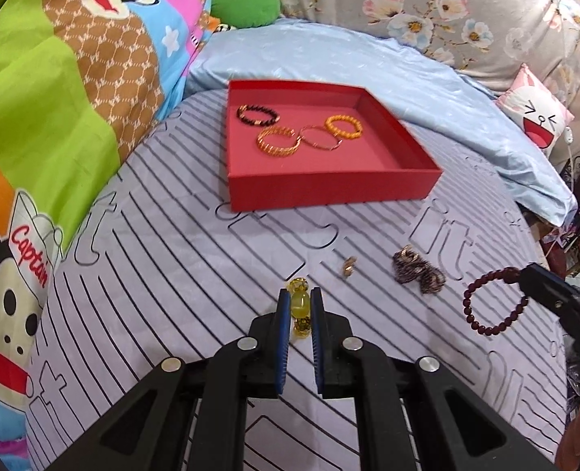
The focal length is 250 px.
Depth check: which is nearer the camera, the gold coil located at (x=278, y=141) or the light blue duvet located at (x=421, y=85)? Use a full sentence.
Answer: For the gold coil located at (x=278, y=141) versus the light blue duvet located at (x=421, y=85), closer to the camera is the gold coil.
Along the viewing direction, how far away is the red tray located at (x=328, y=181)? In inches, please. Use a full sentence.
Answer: The z-distance from the camera to the red tray located at (x=328, y=181) is 9.0 inches.
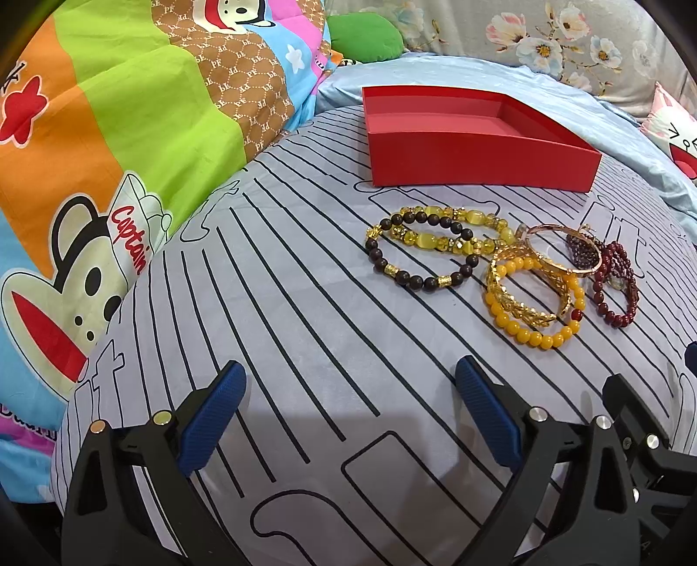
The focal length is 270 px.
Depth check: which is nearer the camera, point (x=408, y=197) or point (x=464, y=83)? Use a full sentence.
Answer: For point (x=408, y=197) versus point (x=464, y=83), closer to the camera is point (x=408, y=197).
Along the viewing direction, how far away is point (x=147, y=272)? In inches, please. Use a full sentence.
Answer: The z-distance from the camera to point (x=147, y=272) is 7.4 inches.
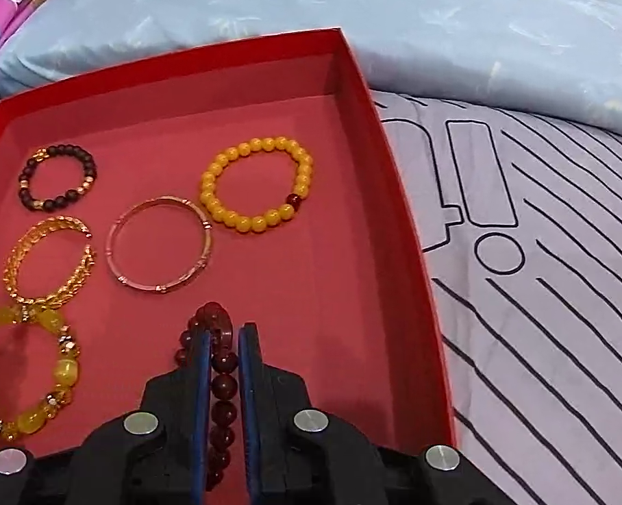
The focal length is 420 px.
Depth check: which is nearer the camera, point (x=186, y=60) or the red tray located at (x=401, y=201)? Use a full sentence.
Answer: For point (x=186, y=60) versus the red tray located at (x=401, y=201), closer to the camera is the red tray located at (x=401, y=201).
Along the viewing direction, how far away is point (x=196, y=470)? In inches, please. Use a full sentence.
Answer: The z-distance from the camera to point (x=196, y=470) is 2.7 inches.
